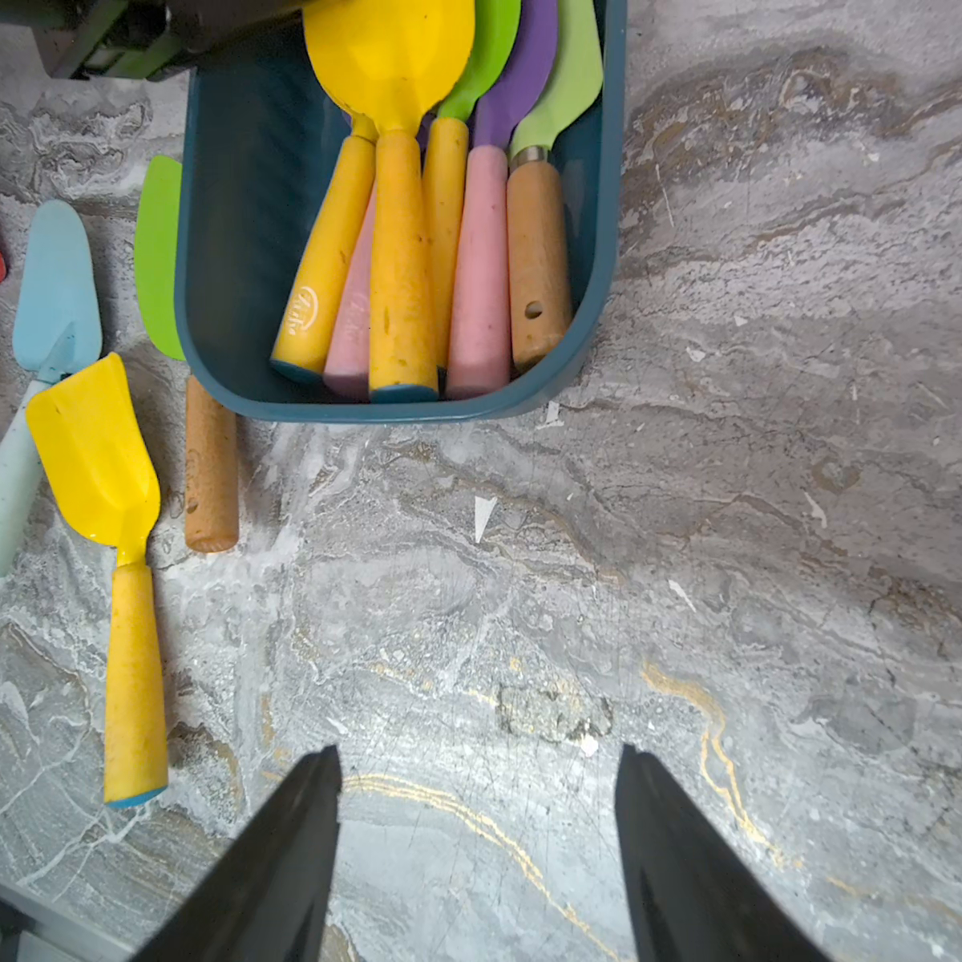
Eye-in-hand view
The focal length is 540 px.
<question>Listing the yellow shovel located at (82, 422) and the cork-brown handle located at (537, 222) by position from left to right, someone accidentally reversed the order. Which ended up first, the yellow shovel or the cork-brown handle located at (537, 222)?</question>
<answer>the cork-brown handle</answer>
<question>To crop the yellow shovel out of this picture while leaving the cork-brown handle located at (537, 222) in, which edge, right or left, should the crop come from?</question>
<answer>left</answer>
<question>Which side of the frame, left or right, holds the pale blue trowel?</question>
<answer>left</answer>
<question>If the pale blue trowel were removed, would the number of items to the right of the gripper, from the camera's view, go down?</question>
<answer>no</answer>
<question>Considering only the pale blue trowel and the cork-brown handle located at (537, 222), is the cork-brown handle located at (537, 222) in the background or the foreground?</question>
<answer>the foreground</answer>
<question>Treating the picture as a map oriented with south at the top, which is further south: the yellow shovel or the yellow handle located at (135, 699)?</question>
<answer>the yellow shovel</answer>
